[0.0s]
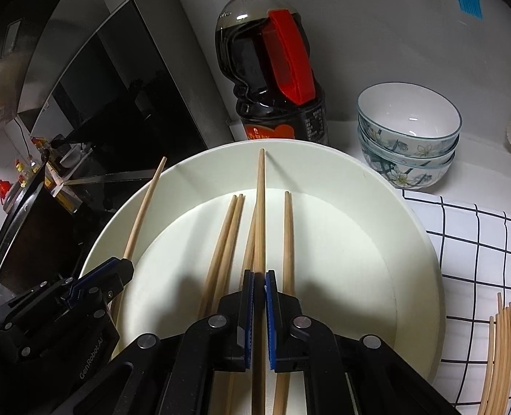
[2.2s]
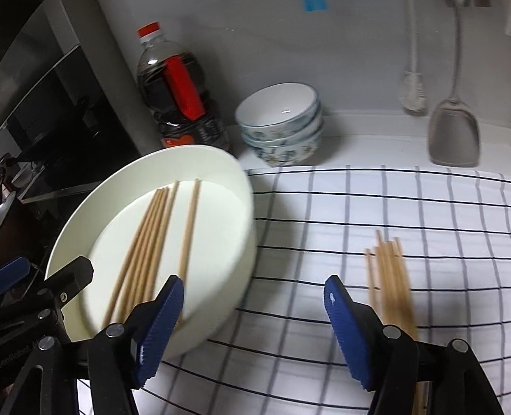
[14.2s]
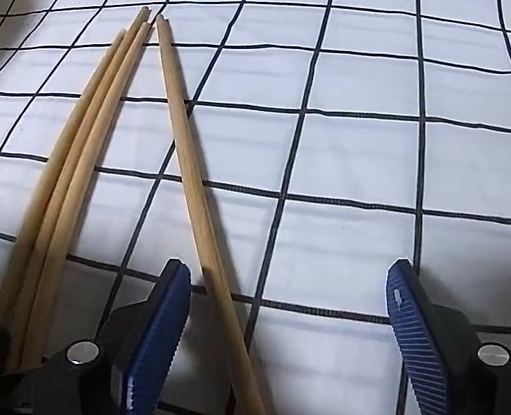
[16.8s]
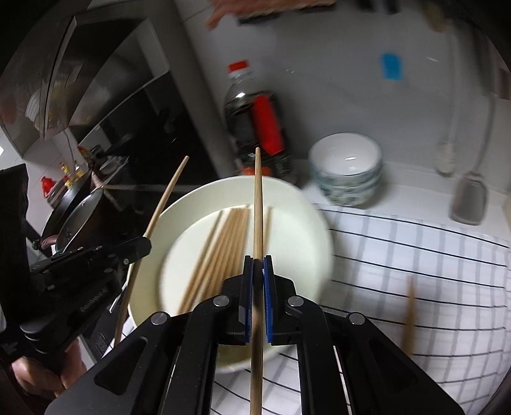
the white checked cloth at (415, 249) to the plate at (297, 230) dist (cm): 19.2
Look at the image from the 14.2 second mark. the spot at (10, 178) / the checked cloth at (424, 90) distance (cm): 18.5
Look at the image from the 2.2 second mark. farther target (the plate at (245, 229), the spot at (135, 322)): plate at (245, 229)
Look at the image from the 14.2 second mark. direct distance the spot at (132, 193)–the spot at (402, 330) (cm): 10.6
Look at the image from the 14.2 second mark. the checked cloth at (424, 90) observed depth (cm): 16.1
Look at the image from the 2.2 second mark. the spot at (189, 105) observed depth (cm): 31.9
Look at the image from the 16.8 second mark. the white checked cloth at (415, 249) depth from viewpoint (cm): 22.1
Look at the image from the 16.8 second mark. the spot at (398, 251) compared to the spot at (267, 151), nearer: spot at (398, 251)
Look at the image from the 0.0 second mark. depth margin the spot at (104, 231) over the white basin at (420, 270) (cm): 9.3
